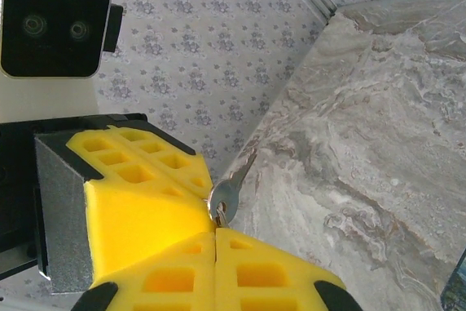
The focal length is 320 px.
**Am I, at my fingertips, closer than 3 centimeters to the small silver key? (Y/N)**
Y.

